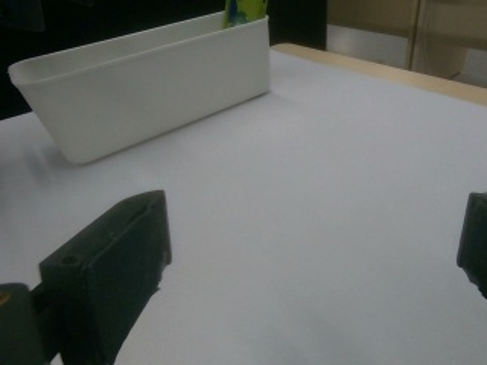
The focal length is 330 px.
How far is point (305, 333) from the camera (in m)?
0.19
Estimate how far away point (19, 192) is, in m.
0.33
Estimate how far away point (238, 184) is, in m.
0.30
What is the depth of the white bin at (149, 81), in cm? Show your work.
Physical size ≈ 25.7 cm
Edge pixels: (38, 116), (267, 48)
Size in pixels = √((267 - 38)² + (116 - 48)²) = 239 px
Depth = focal length · physical size / size in pixels = 330 · 25.7 / 239 = 35.5 cm
